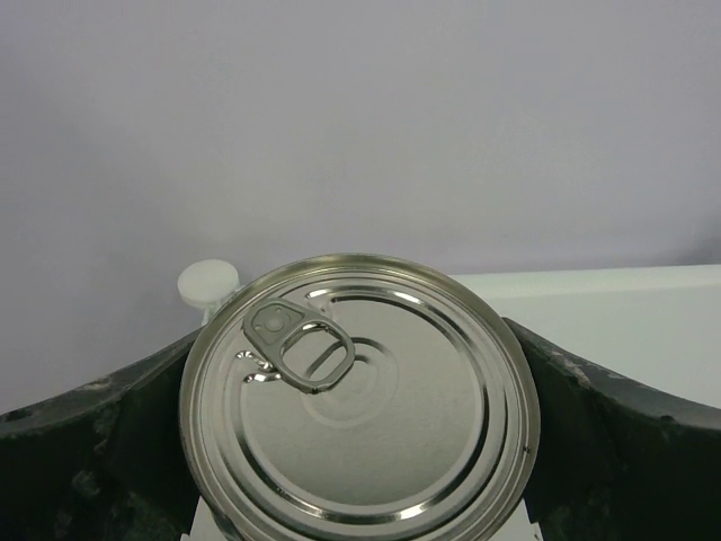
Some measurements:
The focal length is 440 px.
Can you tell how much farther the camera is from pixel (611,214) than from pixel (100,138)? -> ~9.7 cm
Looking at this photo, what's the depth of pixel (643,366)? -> ~25.2 cm
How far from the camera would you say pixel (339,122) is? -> ~24.3 cm
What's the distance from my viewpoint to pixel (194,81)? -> ~21.8 cm
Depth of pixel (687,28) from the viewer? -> ~24.0 cm
